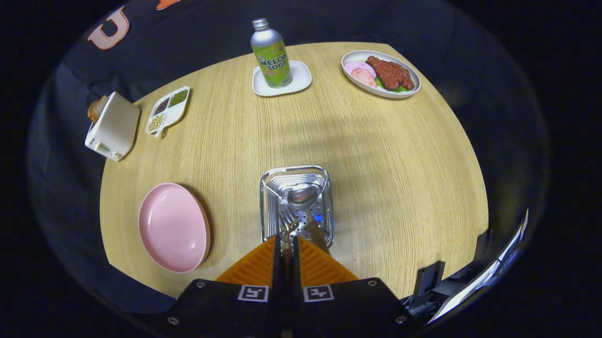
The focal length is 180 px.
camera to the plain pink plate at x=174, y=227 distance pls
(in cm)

The camera is 27.3cm from the plain pink plate at x=174, y=227.

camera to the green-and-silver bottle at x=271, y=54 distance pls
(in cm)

The camera is 26.5cm from the green-and-silver bottle at x=271, y=54.

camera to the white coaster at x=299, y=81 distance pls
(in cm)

The camera is 36.6cm from the white coaster at x=299, y=81.

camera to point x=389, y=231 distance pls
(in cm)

The camera is 24.4cm from point x=389, y=231.

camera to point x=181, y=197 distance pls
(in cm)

The camera is 28.9cm from point x=181, y=197.

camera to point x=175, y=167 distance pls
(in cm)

The camera is 33.0cm from point x=175, y=167.

